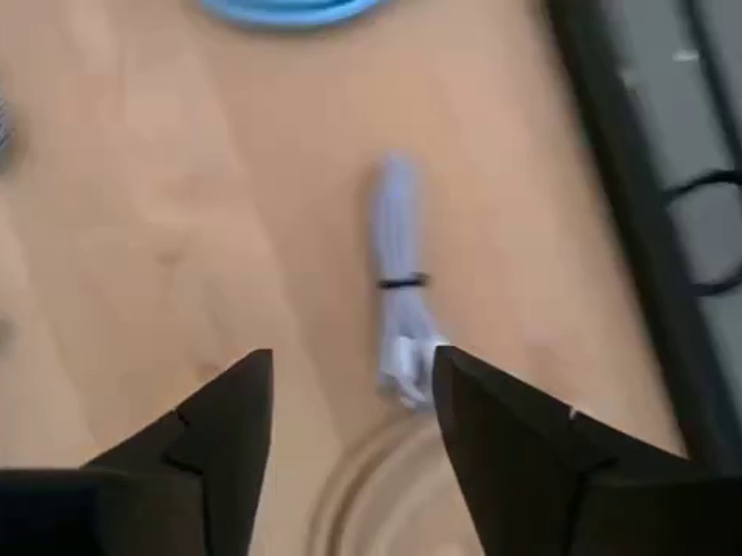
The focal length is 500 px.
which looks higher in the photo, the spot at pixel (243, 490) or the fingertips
the fingertips
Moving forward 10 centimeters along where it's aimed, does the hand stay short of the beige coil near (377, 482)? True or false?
false
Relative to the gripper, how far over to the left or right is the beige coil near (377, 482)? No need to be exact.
right 2 centimeters
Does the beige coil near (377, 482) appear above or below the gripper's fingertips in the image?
below
